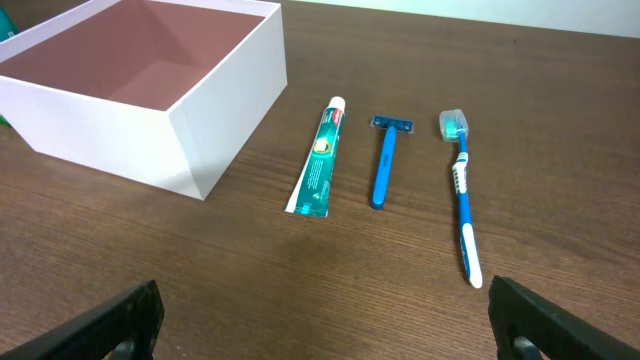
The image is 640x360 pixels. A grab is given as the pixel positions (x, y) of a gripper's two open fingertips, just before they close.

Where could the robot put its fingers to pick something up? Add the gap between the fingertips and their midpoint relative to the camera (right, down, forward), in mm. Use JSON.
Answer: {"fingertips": [[366, 165], [402, 171]], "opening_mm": 33, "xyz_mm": [62, -9, 299]}

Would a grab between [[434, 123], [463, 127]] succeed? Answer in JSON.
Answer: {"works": false, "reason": "off_balance"}

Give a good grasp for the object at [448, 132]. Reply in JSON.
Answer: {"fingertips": [[439, 181], [475, 186]]}

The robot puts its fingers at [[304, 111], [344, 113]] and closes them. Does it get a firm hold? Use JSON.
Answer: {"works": false, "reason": "off_balance"}

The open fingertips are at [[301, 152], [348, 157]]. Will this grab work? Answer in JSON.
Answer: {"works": true}

